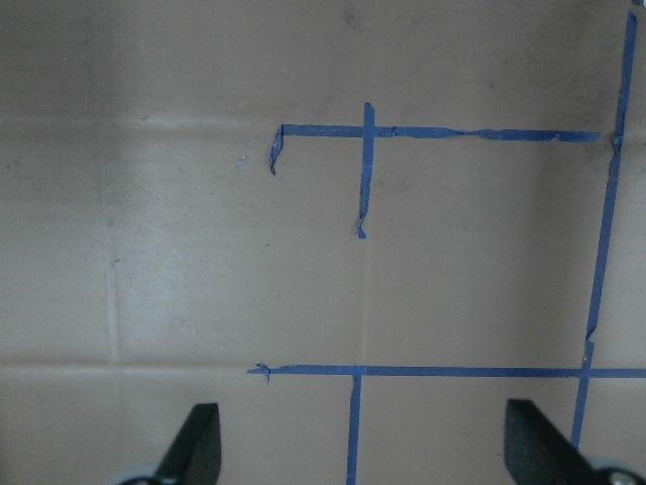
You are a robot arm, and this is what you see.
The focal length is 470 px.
Input: I'd like the distance from the camera to the surface at (424, 406). Round it.
Output: 50 cm
Input: Give me the range from the camera to the surface at (325, 350). Round it.
Output: 48 cm
Input: Report the depth value at the surface at (259, 257). Round it.
Output: 46 cm
